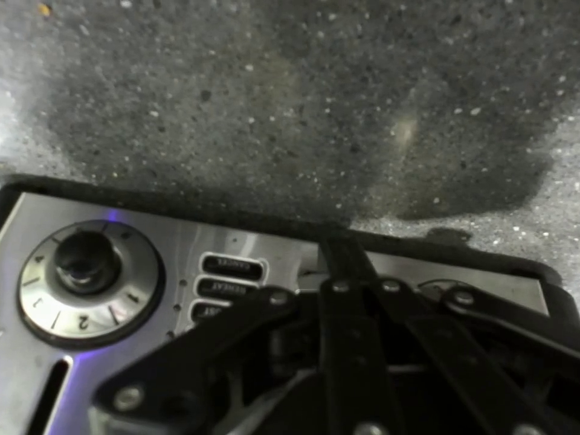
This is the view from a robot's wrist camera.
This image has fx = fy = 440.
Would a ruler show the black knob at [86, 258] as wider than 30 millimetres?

nope

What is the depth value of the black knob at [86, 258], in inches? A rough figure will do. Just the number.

6

